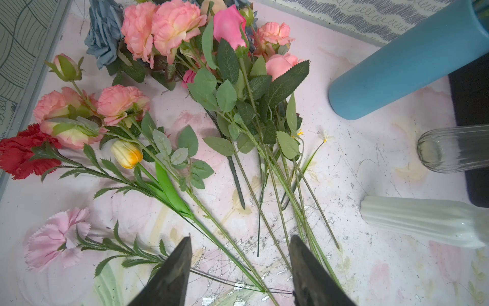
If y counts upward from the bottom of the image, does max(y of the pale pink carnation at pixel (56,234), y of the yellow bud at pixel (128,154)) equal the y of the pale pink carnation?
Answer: No.
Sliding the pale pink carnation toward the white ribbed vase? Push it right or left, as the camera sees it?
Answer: Right.
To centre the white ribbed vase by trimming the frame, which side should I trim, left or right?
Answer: Left.
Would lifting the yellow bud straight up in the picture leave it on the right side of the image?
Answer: No.
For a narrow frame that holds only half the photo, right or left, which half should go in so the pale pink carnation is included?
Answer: Left.
